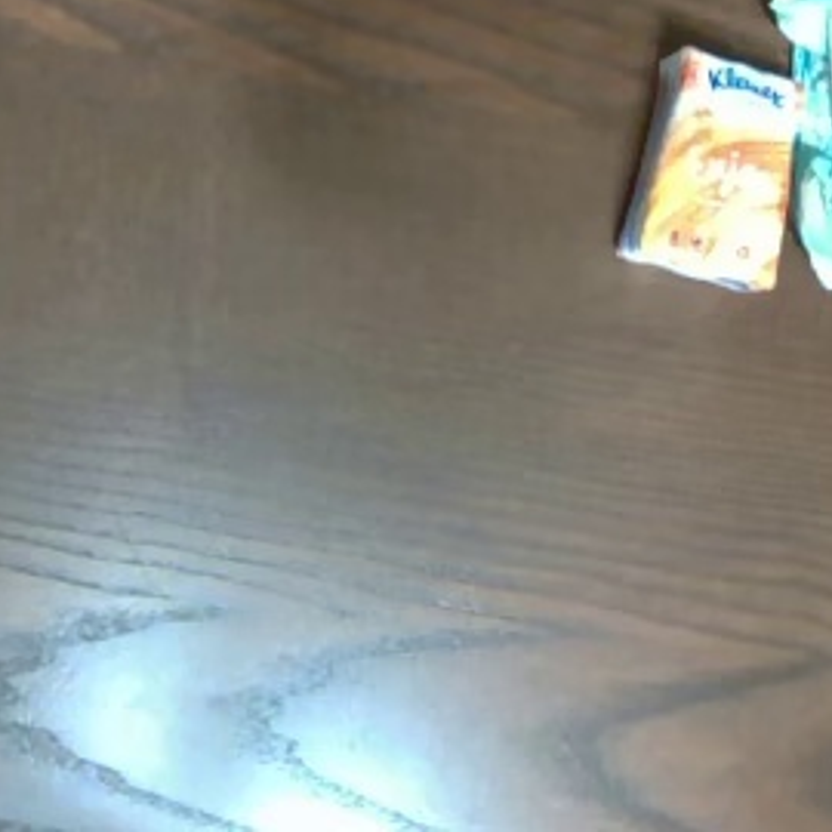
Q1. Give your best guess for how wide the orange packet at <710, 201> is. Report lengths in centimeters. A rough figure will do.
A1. 5 centimeters

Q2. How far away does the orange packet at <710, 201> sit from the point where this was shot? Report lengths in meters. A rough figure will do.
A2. 0.33 meters

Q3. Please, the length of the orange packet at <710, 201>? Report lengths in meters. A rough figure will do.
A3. 0.07 meters

